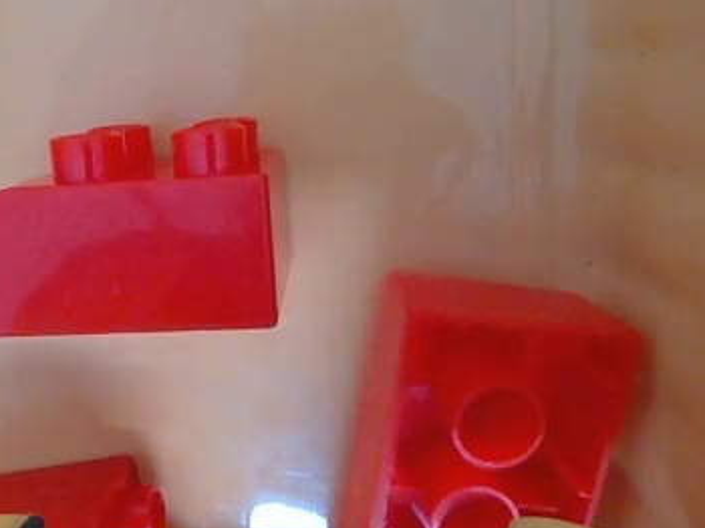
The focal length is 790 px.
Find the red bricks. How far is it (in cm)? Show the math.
Pixel: (109, 258)
Opposite edges: (88, 132), (95, 333)
Apparent span = √((95 - 88)² + (333 - 132)²) = 201 px
Real span ≈ 2.6 cm
Distance from the camera = focal length · real span / apparent span = 790 · 2.6 / 201 = 10.2 cm
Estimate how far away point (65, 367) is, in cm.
13.5
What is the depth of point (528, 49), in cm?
11.5
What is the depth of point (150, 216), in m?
0.10
